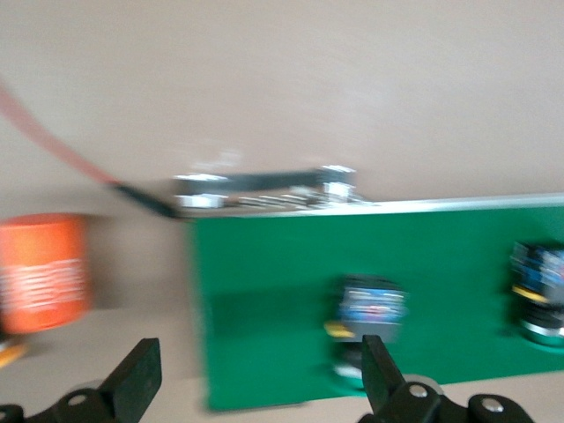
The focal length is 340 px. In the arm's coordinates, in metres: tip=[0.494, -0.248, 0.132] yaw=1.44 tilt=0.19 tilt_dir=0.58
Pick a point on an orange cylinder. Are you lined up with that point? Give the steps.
Orange cylinder: at (44, 285)
Spot straight below the gripper: (255, 279)
Gap right in the picture ≈ -0.155 m
Gap up in the picture ≈ -0.006 m
Picture right, in the arm's axes = (cos(yaw), sin(yaw)) = (cos(1.44), sin(1.44)) = (0.130, 0.991)
Picture up, in the arm's axes = (-sin(yaw), cos(yaw)) = (-0.991, 0.130)
Move = gap right × picture right + gap up × picture up = -0.155 × (0.130, 0.991) + (-0.006) × (-0.991, 0.130) = (-0.014, -0.154) m
Goal = tip + move = (0.494, -0.248) + (-0.014, -0.154) = (0.480, -0.402) m
Length of the move = √((-0.014)² + (-0.154)²) = 0.155 m
Lined up (within 0.02 m)? 0.155 ≥ 0.02, so no
